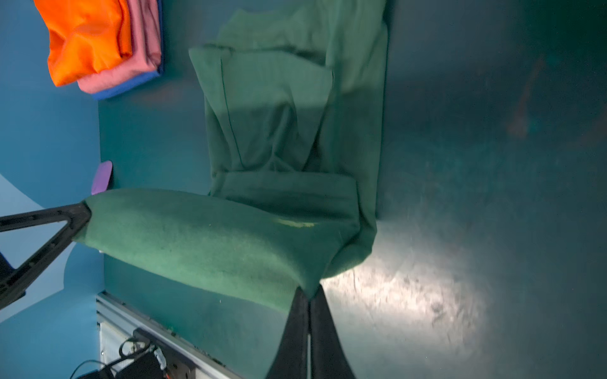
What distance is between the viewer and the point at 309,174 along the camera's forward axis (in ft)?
0.787

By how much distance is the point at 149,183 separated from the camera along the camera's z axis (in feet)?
1.378

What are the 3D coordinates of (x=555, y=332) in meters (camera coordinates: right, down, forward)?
(0.192, 0.110, 0.162)

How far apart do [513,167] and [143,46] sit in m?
0.512

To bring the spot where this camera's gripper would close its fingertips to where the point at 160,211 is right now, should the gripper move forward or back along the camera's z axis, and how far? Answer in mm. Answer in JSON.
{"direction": "forward", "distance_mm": 61}

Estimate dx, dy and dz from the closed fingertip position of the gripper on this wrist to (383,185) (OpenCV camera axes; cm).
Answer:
(8.2, -4.5, 12.3)

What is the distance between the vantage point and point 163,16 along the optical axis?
0.391 meters

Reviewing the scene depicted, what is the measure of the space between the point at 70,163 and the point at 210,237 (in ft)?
2.030

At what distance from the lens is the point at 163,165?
396mm

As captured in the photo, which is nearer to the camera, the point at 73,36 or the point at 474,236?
the point at 474,236

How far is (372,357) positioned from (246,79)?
0.342 meters

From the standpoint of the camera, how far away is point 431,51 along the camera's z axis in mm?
196

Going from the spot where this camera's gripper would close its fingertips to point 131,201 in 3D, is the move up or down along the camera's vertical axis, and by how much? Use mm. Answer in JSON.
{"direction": "up", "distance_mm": 33}

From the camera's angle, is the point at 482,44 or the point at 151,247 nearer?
the point at 151,247

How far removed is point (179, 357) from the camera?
0.373 m

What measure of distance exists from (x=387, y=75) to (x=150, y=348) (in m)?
0.576

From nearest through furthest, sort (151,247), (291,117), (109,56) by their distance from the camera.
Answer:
1. (151,247)
2. (291,117)
3. (109,56)

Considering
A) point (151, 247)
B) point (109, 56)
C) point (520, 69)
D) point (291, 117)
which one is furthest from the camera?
point (109, 56)

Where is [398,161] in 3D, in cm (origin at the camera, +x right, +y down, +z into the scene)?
(9.4, -1.6, 21.0)

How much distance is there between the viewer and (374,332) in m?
0.225

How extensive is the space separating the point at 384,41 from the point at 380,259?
20.6 cm

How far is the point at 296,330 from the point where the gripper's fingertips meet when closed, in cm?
2.7

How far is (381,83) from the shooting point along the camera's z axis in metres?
0.215

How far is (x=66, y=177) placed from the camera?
19.41 inches

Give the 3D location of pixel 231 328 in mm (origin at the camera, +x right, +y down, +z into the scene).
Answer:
(-109, 212, 323)

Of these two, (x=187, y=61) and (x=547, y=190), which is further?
(x=187, y=61)

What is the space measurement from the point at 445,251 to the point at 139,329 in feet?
1.903
